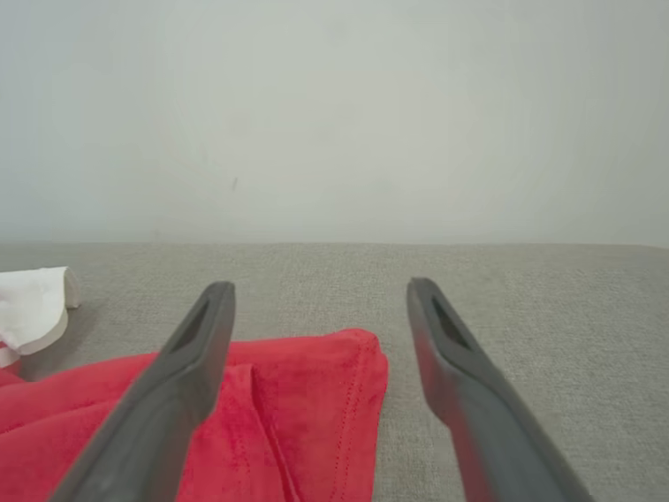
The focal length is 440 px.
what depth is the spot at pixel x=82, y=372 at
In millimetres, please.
194
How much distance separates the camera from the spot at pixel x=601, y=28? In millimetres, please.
437
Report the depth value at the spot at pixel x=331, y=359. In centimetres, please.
21.9
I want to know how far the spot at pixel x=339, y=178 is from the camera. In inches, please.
20.9
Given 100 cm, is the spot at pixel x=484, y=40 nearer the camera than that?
Yes
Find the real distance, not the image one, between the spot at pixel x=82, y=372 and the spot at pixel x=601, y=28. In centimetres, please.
53.2
